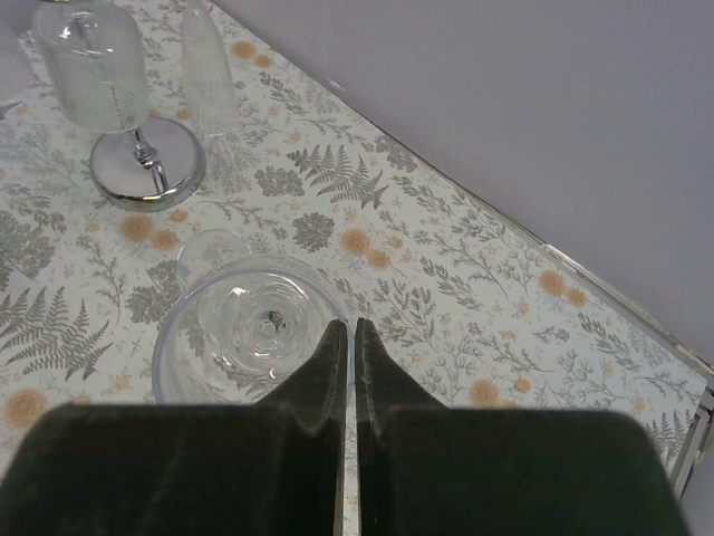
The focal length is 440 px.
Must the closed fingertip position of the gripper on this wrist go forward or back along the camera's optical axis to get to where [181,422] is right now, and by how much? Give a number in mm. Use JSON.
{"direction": "back", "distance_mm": 116}

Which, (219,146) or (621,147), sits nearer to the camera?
(621,147)

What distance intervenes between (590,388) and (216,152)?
61.1 cm

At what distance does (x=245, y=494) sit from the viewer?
0.030m

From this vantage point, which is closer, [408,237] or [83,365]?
[83,365]

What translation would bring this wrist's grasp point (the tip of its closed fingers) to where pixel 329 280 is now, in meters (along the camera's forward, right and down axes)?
(0.431, -0.035, -0.009)

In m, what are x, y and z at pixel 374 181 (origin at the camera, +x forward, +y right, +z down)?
(0.654, 0.025, -0.136)

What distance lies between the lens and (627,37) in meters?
0.414

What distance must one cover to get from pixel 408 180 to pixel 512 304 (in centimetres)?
23.6

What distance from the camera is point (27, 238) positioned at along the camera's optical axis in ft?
1.774

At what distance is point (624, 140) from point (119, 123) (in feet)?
1.670

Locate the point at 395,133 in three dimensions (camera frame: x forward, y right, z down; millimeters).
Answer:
(697, 61, -222)

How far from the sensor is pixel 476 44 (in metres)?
0.515

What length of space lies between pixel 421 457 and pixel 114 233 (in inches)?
24.39

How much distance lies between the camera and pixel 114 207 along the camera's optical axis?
0.574m

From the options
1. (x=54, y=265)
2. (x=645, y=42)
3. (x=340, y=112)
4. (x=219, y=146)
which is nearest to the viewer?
(x=645, y=42)

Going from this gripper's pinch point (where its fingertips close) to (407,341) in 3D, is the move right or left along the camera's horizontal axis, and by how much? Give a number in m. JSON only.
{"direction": "right", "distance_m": 0.066}

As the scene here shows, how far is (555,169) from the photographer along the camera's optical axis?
569 mm

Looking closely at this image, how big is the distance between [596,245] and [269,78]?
1.830 feet

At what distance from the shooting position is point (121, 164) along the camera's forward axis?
0.575 m

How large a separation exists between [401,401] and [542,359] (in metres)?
0.566

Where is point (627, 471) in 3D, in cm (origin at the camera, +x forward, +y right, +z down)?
(3.1, 1.9, 1.4)

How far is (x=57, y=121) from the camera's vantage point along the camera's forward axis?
0.611m

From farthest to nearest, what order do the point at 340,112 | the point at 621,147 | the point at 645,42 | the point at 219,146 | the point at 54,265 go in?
the point at 340,112
the point at 219,146
the point at 54,265
the point at 621,147
the point at 645,42

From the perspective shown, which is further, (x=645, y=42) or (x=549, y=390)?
(x=549, y=390)

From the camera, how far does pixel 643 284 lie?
0.609 m

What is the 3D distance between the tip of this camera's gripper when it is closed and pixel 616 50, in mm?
447
